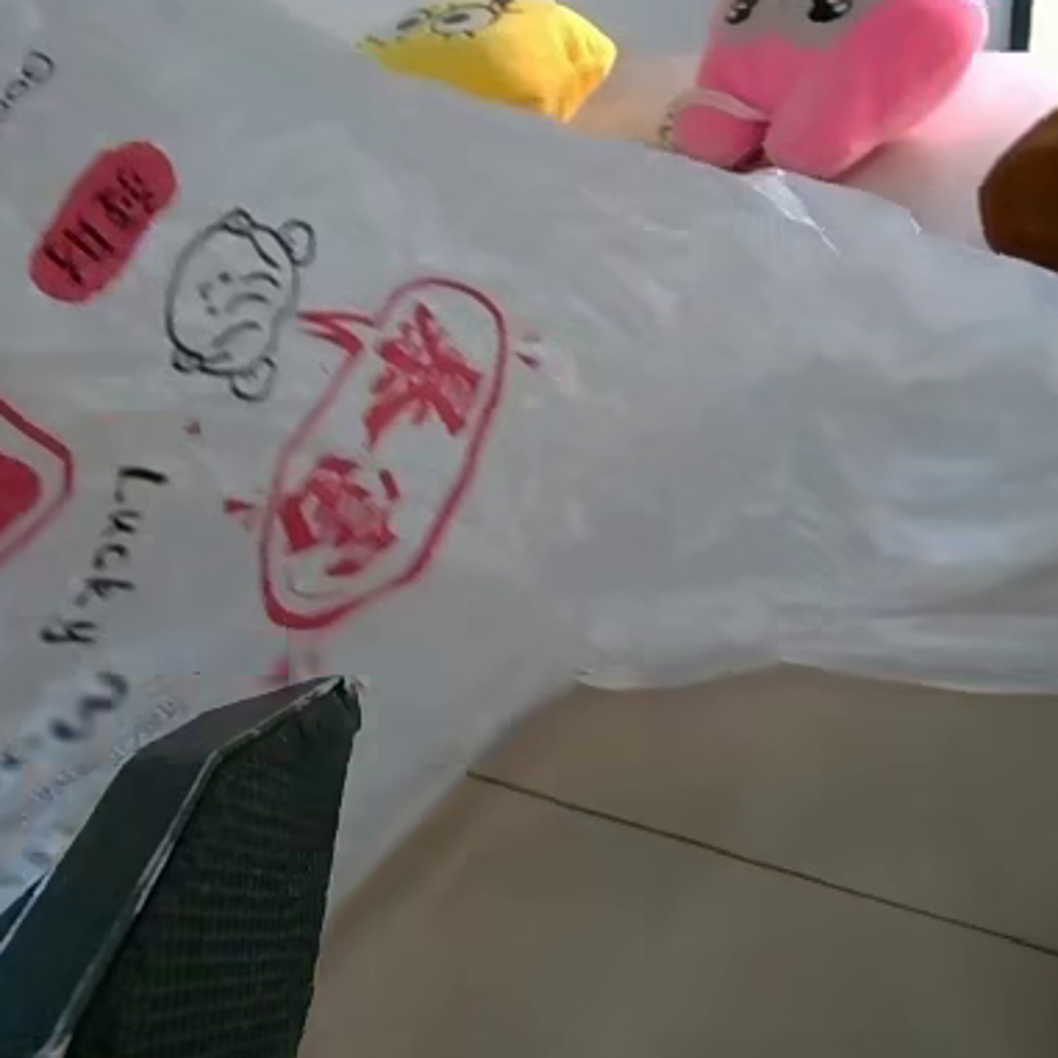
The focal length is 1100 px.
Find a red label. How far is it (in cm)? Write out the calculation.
Pixel: (123, 187)
Edge pixels: (49, 296), (156, 147)
Size in the image = √((156 − 49)² + (296 − 147)²) = 183 px
Real size ≈ 3.0 cm
Depth = focal length × real size / size in the image = 1100 × 3.0 / 183 = 18.0 cm
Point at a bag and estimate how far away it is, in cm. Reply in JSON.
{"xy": [215, 359], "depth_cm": 17.1}
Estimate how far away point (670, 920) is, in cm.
14.7
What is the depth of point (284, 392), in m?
0.172
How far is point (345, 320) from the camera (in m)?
0.175
